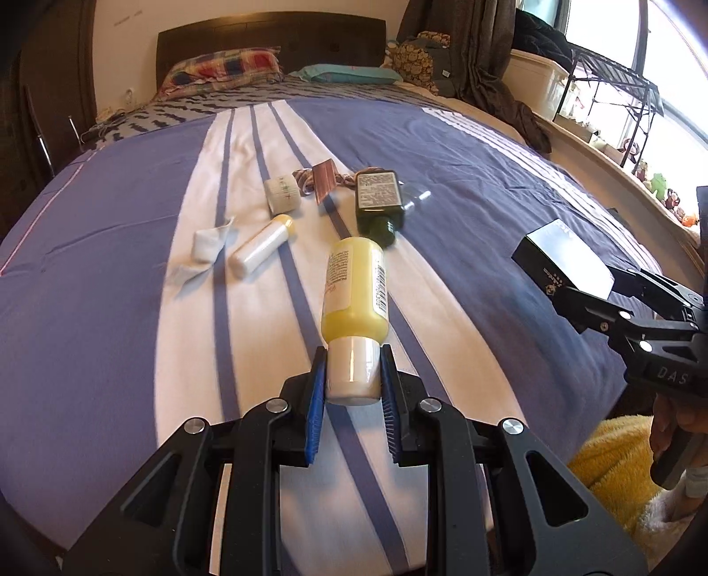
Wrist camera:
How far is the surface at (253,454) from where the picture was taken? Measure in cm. Approximately 5.3cm
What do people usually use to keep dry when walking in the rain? An umbrella or a raincoat
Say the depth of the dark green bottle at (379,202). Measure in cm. Approximately 21.5cm
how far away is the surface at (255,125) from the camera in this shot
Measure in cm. Approximately 45.4cm
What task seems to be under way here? Grippers are picking up small items from a bed.
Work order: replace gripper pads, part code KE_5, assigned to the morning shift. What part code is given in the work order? KE_5
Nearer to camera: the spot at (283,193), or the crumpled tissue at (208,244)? The crumpled tissue
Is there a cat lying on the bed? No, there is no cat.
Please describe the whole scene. A bed with a blue and white striped cover has a few small bottles and other items lying on it. Black gripper fingers reach in from the bottom around a yellow bottle, and another gripper on the right holds a dark box. Pillows lie by a dark headboard at the back, and a bright window is on the right.
